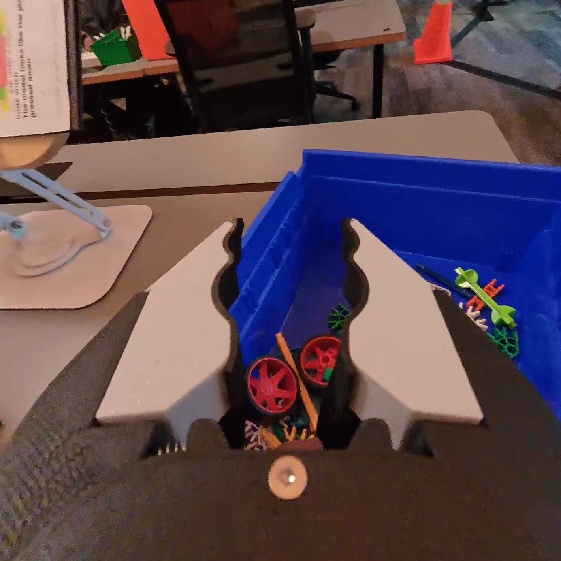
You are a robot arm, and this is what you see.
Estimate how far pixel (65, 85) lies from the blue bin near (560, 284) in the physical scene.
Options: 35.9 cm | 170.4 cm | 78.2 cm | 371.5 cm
35.9 cm
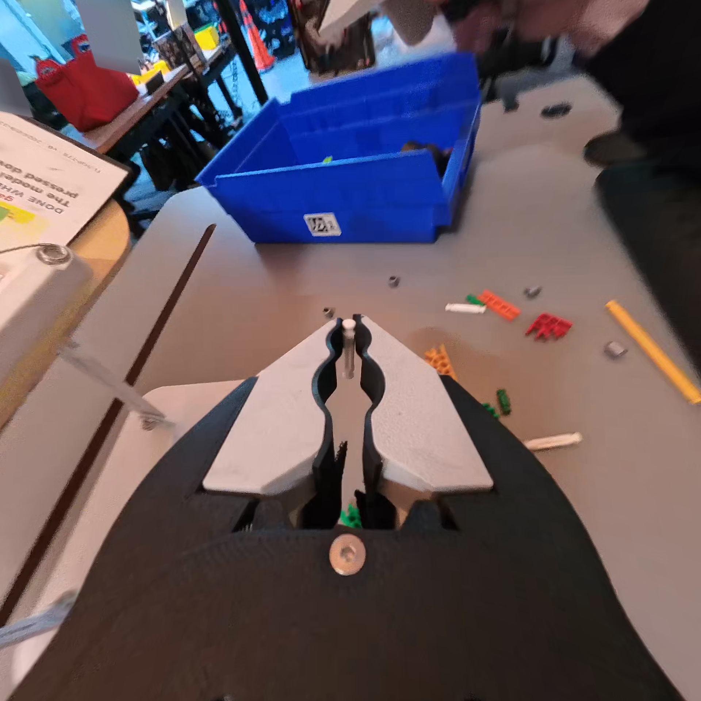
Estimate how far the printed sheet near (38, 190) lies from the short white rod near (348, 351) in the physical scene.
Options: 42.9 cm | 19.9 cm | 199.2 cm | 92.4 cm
19.9 cm
